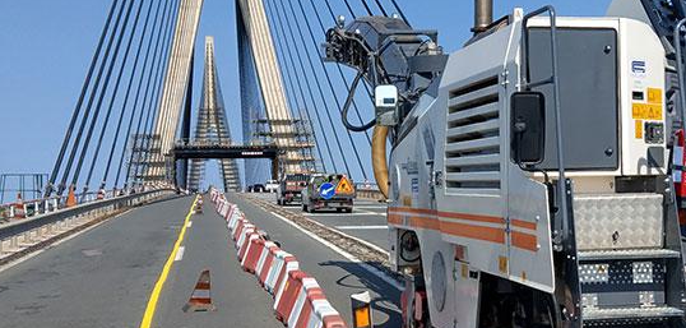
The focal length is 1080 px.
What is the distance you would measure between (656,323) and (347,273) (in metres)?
12.5

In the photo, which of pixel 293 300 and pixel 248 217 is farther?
pixel 248 217

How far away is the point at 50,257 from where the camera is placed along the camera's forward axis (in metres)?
25.6

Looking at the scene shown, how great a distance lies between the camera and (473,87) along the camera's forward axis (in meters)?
7.90

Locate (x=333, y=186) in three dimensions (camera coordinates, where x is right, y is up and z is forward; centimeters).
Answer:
(-39, -101, 4851)

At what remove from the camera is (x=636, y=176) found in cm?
684

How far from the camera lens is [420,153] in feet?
32.2

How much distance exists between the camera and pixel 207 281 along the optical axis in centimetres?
1478

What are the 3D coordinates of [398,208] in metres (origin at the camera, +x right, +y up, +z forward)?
(0.57, -0.46, 11.11)

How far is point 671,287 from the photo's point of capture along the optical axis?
6.27m

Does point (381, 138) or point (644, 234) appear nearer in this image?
point (644, 234)

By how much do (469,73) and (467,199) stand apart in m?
0.93

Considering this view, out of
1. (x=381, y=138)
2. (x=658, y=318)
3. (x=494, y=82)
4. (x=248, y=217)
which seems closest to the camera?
(x=658, y=318)

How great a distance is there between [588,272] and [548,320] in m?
0.60

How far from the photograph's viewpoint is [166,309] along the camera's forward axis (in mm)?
14979

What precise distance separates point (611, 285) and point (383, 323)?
7.23 meters

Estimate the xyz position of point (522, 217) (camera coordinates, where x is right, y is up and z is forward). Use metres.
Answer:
(1.12, -0.34, 6.71)

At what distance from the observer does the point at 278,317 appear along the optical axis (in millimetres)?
13902

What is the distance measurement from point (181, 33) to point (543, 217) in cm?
5856

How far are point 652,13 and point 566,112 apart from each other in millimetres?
1095

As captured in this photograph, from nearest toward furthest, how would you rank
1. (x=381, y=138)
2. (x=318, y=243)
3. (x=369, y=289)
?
(x=381, y=138)
(x=369, y=289)
(x=318, y=243)

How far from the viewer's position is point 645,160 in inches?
267

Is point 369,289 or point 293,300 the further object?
point 369,289
